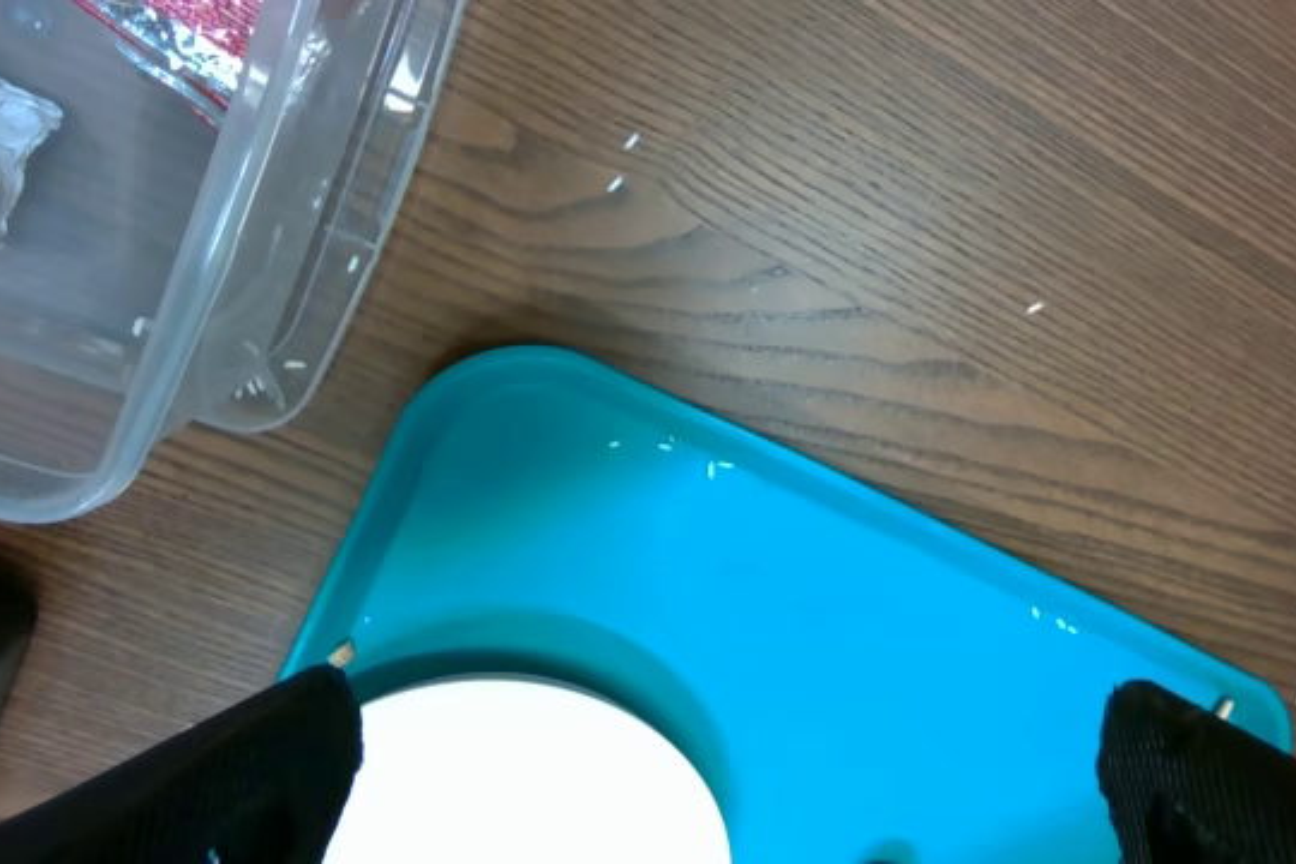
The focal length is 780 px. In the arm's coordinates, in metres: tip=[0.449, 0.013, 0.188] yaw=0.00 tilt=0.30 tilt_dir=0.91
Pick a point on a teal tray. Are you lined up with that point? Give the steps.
Teal tray: pixel (598, 543)
Spot straight below the gripper: (629, 416)
Error right in the image ≈ -0.011 m
Error up in the image ≈ -0.048 m
Image right, in the arm's axes = (cos(yaw), sin(yaw)) = (cos(0.00), sin(0.00)) = (1.000, 0.000)
Image up, in the arm's axes = (-sin(yaw), cos(yaw)) = (0.000, 1.000)
Move = error right * image right + error up * image up = -0.011 * (1.000, 0.000) + (-0.048) * (0.000, 1.000) = (-0.011, -0.048) m
Target = tip + move = (0.449, 0.013) + (-0.011, -0.048) = (0.438, -0.035) m
Distance to move = sqrt((-0.011)^2 + (-0.048)^2) = 0.049 m
Lined up (within 0.02 m)? 0.049 >= 0.02, so no
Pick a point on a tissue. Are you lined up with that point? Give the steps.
Tissue: pixel (13, 118)
Spot straight below the gripper: (629, 416)
Error right in the image ≈ -0.172 m
Error up in the image ≈ 0.091 m
Image right, in the arm's axes = (cos(yaw), sin(yaw)) = (cos(0.00), sin(0.00)) = (1.000, 0.000)
Image up, in the arm's axes = (-sin(yaw), cos(yaw)) = (0.000, 1.000)
Move = error right * image right + error up * image up = -0.172 * (1.000, 0.000) + 0.091 * (0.000, 1.000) = (-0.172, 0.091) m
Target = tip + move = (0.449, 0.013) + (-0.172, 0.091) = (0.277, 0.104) m
Distance to move = sqrt((-0.172)^2 + 0.091^2) = 0.195 m
Lined up (within 0.02 m)? 0.195 >= 0.02, so no
